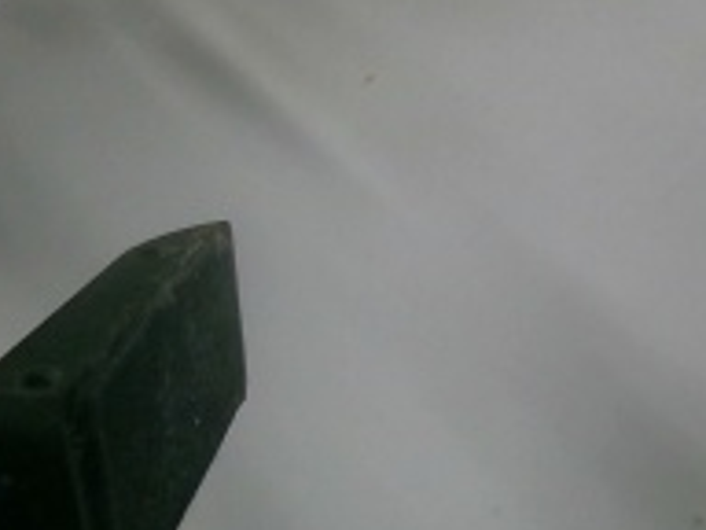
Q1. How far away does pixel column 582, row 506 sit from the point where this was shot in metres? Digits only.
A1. 0.146

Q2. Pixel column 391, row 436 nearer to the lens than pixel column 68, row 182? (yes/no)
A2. Yes.

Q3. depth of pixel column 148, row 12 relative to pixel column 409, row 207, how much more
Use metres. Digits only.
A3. 0.079

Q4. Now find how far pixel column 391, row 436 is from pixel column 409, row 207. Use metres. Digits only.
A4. 0.057

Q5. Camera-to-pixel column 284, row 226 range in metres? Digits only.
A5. 0.207

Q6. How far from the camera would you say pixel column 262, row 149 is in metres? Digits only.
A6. 0.224

